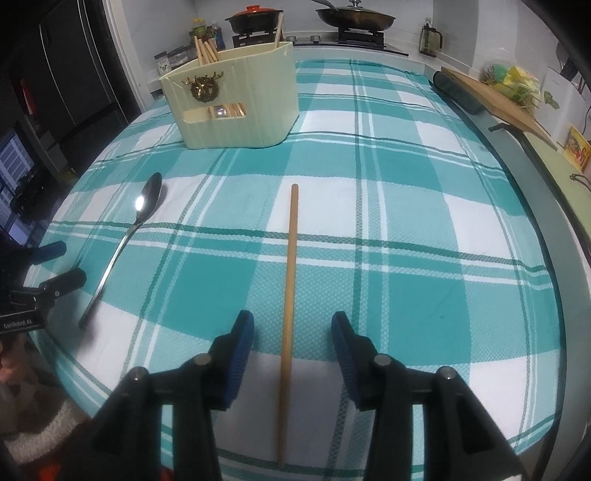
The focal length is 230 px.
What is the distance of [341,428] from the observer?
0.11 m

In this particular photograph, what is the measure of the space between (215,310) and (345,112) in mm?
340

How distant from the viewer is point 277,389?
0.13m

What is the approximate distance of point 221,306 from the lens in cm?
16.2

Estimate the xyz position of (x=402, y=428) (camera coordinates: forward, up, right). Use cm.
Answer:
(4.5, -4.9, 3.2)

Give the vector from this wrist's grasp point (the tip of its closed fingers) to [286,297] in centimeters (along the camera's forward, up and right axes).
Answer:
(3.3, 0.6, -0.5)

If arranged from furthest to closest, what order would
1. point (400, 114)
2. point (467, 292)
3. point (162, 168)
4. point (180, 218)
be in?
point (400, 114) → point (162, 168) → point (180, 218) → point (467, 292)

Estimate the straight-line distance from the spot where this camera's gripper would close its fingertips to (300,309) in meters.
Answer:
0.03

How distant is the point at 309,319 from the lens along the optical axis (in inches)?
6.00

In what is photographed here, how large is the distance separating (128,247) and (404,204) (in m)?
0.29

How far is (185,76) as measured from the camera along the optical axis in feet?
0.59

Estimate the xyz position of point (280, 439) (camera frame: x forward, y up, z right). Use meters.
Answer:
(0.110, -0.116, -0.007)

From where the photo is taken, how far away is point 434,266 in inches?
6.38

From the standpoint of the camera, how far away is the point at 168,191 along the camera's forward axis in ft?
0.80

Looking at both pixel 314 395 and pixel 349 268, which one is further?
pixel 349 268

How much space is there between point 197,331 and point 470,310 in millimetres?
216

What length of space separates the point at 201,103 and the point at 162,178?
0.371ft

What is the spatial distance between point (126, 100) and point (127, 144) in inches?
21.91

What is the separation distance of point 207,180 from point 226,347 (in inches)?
8.20

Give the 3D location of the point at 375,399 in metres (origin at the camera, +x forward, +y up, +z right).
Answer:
(0.065, -0.050, 0.030)

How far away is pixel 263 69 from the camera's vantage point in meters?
0.18

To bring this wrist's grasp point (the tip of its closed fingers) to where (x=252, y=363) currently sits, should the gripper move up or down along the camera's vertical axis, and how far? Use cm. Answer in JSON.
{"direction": "down", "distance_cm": 3.6}

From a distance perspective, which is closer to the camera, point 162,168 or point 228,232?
point 228,232

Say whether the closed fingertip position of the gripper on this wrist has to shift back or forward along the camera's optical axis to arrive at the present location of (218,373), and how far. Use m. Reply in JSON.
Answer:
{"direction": "back", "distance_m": 0.053}

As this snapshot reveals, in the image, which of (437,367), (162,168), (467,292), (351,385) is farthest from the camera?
(162,168)

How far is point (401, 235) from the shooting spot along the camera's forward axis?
180mm

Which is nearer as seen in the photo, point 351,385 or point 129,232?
point 351,385
